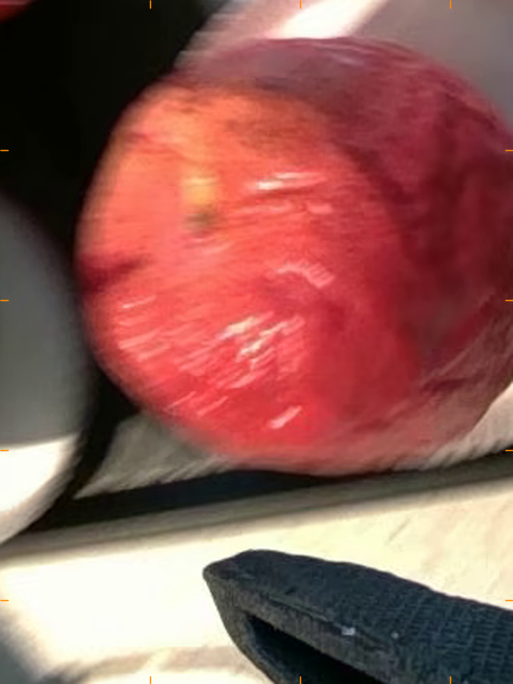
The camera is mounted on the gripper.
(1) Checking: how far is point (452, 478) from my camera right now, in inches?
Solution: 10 inches
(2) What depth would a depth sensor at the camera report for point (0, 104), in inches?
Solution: 11 inches
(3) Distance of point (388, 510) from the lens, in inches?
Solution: 10 inches
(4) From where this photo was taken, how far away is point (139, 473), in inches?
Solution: 11 inches
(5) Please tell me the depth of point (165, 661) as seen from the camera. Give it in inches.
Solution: 12 inches
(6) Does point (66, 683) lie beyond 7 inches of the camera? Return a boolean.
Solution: True
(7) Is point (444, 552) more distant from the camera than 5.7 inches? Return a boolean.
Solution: True
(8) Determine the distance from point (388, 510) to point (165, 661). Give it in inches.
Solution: 3 inches
